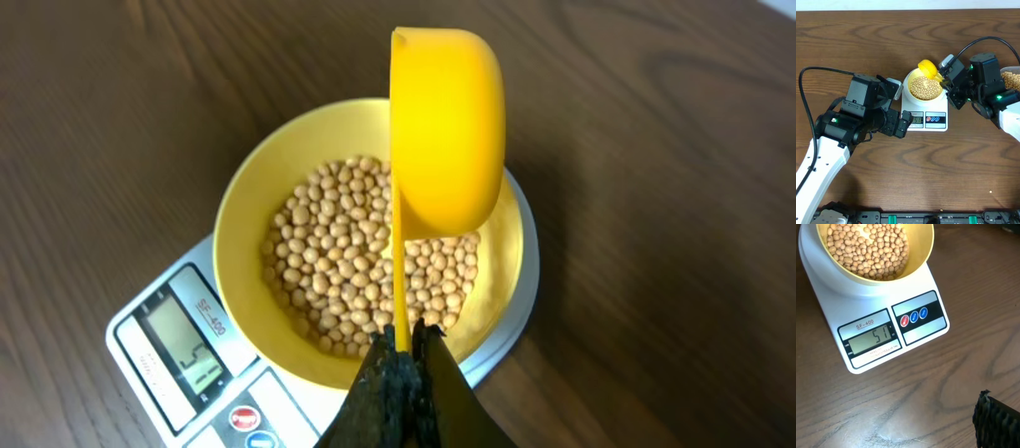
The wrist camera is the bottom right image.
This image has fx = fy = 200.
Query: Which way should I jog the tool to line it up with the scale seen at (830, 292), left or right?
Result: Left
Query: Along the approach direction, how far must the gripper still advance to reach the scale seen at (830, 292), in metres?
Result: 0.165 metres
